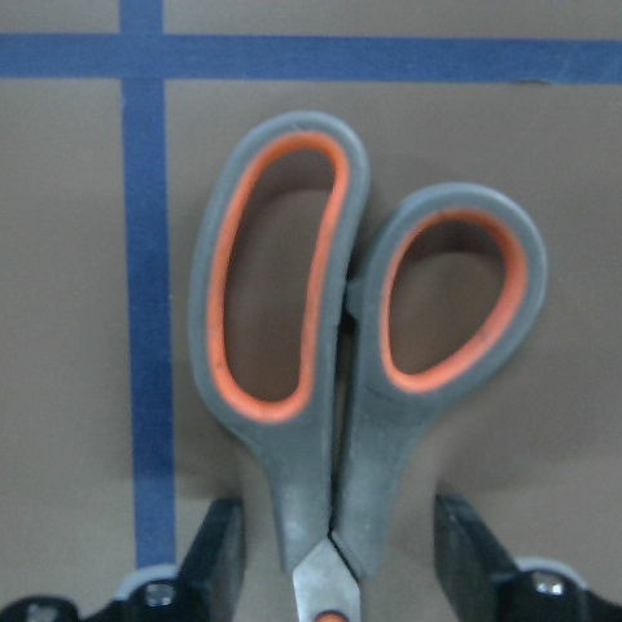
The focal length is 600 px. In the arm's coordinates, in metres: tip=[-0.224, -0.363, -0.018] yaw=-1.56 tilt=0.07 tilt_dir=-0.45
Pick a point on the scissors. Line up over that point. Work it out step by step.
Scissors: pixel (331, 531)
Where the gripper would land: (336, 529)
Gap right in the image ≈ -0.003 m
Gap up in the image ≈ 0.006 m
Image right, in the arm's axes = (cos(yaw), sin(yaw)) = (cos(-1.56), sin(-1.56)) = (0.011, -1.000)
Image up, in the arm's axes = (-sin(yaw), cos(yaw)) = (1.000, 0.011)
Move = gap right × image right + gap up × image up = -0.003 × (0.011, -1.000) + 0.006 × (1.000, 0.011) = (0.006, 0.003) m
New position = tip + move = (-0.224, -0.363) + (0.006, 0.003) = (-0.218, -0.360) m
Distance to move = √(0.006² + 0.003²) = 0.007 m
Lined up before moving (within 0.02 m)? 0.007 < 0.02, so yes
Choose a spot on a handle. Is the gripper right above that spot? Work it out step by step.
Handle: pixel (287, 430)
Where the gripper would land: (336, 529)
Gap right in the image ≈ -0.013 m
Gap up in the image ≈ 0.032 m
Image right, in the arm's axes = (cos(yaw), sin(yaw)) = (cos(-1.56), sin(-1.56)) = (0.011, -1.000)
Image up, in the arm's axes = (-sin(yaw), cos(yaw)) = (1.000, 0.011)
Move = gap right × image right + gap up × image up = -0.013 × (0.011, -1.000) + 0.032 × (1.000, 0.011) = (0.032, 0.013) m
New position = tip + move = (-0.224, -0.363) + (0.032, 0.013) = (-0.192, -0.350) m
Distance to move = √(0.032² + 0.013²) = 0.035 m
Lined up (within 0.02 m)? 0.035 ≥ 0.02, so no
